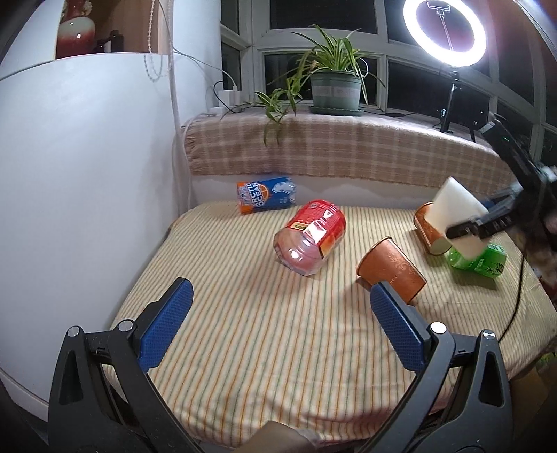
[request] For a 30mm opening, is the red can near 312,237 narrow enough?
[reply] Nope.
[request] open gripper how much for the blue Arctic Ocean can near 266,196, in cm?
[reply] roughly 6.3cm
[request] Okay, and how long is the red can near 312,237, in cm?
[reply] Best guess, 11.5cm.
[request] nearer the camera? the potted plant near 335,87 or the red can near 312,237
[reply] The red can, by the look of it.
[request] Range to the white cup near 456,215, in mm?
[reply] It's 192mm away.
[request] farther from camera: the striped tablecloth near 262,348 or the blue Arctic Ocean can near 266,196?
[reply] The blue Arctic Ocean can, it's more distant.
